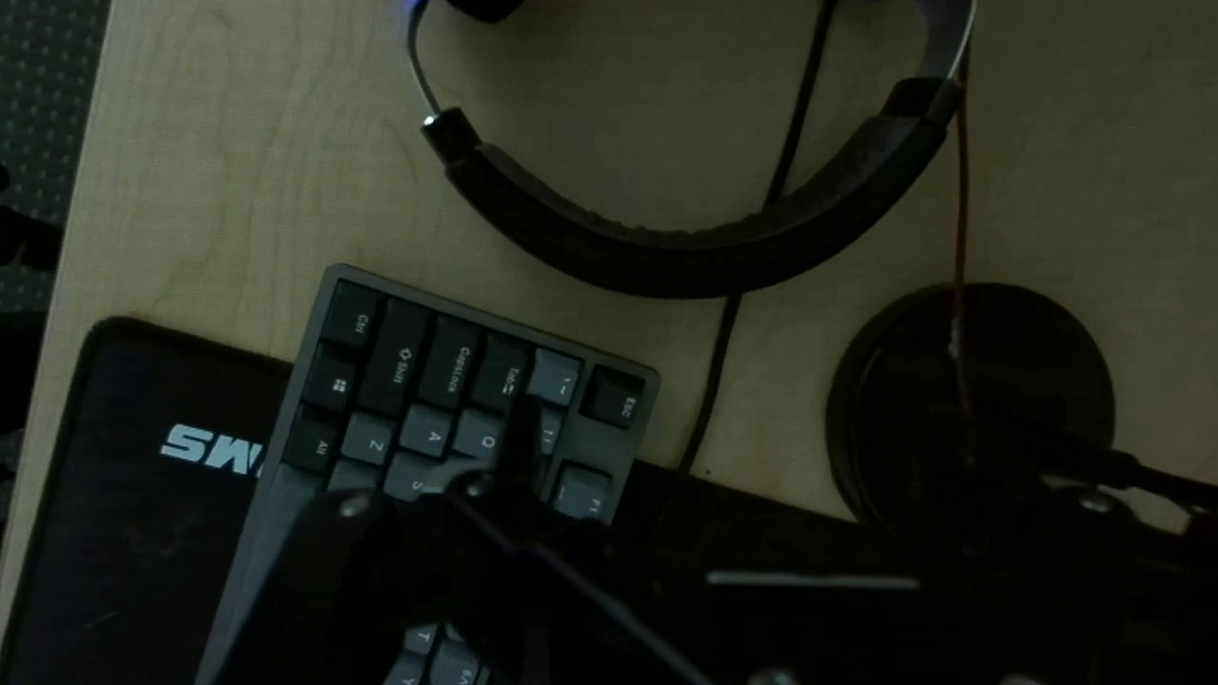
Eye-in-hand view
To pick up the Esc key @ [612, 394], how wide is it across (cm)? 2.0 cm
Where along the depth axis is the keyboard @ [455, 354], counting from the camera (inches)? 9.9 in
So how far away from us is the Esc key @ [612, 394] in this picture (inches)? 10.3 in
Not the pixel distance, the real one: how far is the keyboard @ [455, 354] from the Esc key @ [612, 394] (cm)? 5.9 cm
